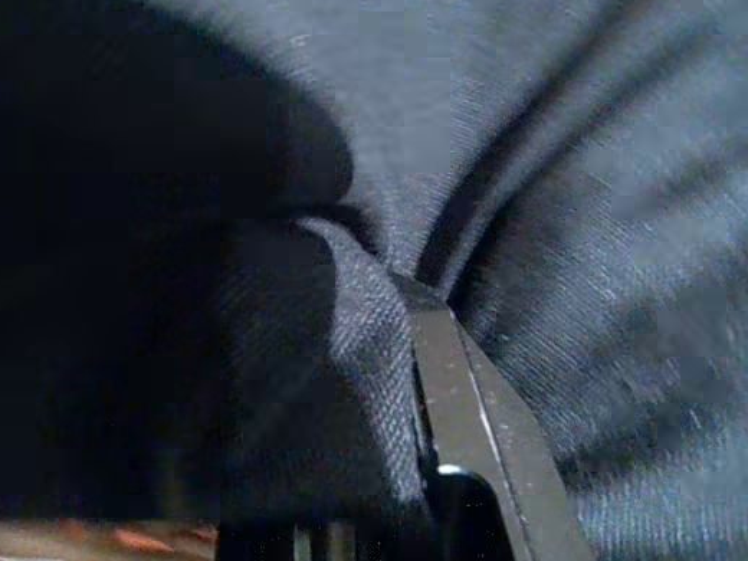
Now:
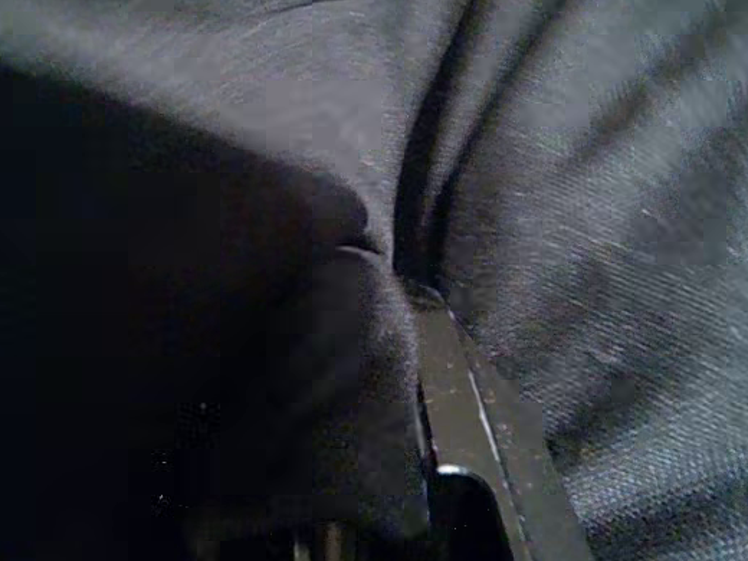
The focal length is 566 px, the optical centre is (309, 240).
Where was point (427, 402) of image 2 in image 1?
on the gripper
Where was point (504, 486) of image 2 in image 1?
on the gripper
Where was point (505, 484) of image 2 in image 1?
on the gripper
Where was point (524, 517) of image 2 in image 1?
on the gripper
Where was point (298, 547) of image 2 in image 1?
on the gripper
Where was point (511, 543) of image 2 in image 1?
on the gripper
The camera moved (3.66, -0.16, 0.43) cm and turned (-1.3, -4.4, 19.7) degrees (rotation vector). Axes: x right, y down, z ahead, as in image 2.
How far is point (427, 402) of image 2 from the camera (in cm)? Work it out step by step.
In image 1: it moves with the camera, so can't triangulate
Estimated depth ≈ 8.2 cm
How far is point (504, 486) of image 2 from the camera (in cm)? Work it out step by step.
In image 1: it moves with the camera, so can't triangulate
Estimated depth ≈ 7.0 cm
